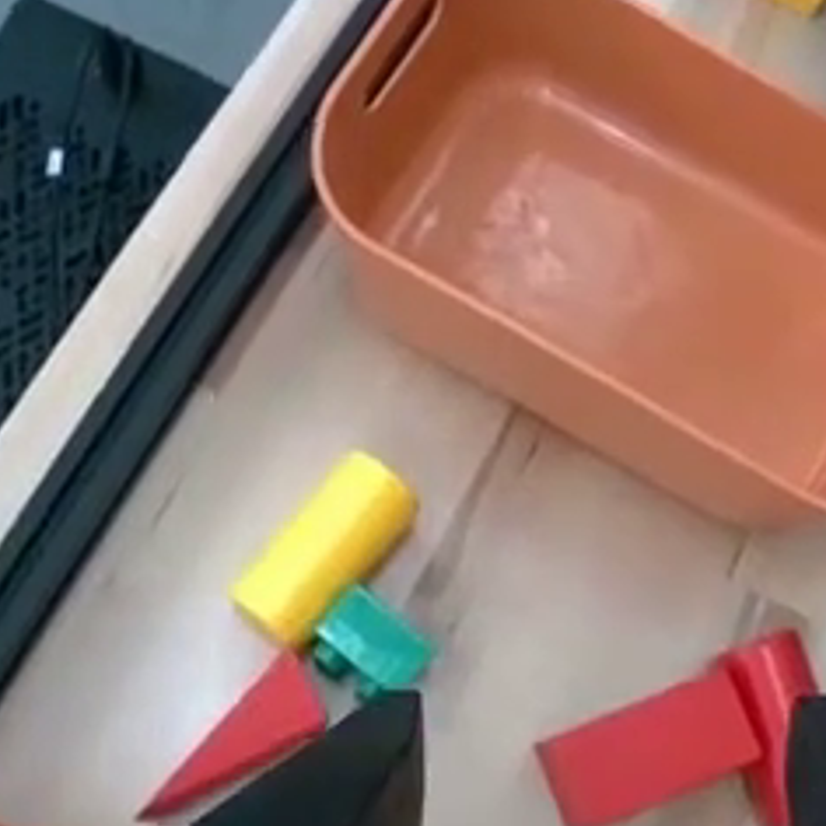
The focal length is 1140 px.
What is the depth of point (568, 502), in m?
0.389
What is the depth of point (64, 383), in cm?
36.6
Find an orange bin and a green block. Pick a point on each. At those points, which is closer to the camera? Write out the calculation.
Orange bin: at (715, 281), depth ≈ 41.3 cm
Green block: at (372, 649), depth ≈ 33.6 cm
Depths: 33.6 < 41.3
Closer: green block
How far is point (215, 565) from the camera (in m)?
0.365
